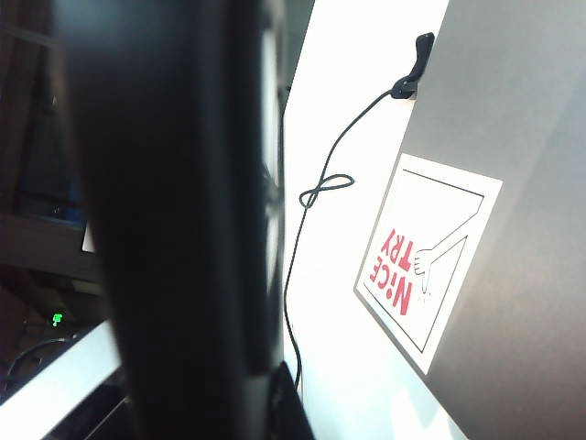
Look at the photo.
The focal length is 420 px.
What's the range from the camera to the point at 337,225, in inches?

Estimated at 15.3 inches.

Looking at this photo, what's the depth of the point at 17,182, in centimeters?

Roughly 390.1 centimeters.

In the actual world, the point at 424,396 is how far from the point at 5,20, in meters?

Looks like 4.539 meters.

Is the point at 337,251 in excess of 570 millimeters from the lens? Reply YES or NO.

NO

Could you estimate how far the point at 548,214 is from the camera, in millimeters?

145 millimeters from the camera.

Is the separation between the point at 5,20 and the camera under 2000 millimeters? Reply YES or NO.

NO

